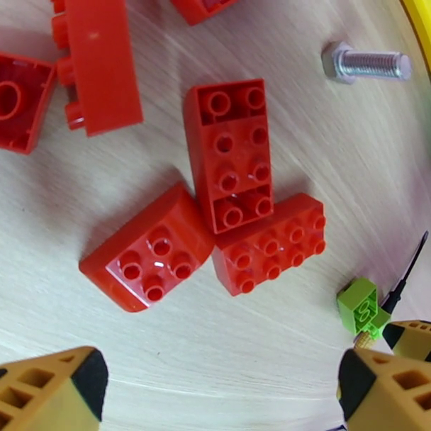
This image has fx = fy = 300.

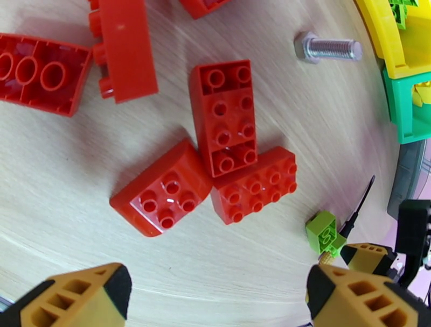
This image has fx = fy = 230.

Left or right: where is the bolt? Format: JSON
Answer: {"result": "right"}
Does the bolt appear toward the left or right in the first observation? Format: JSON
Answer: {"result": "right"}
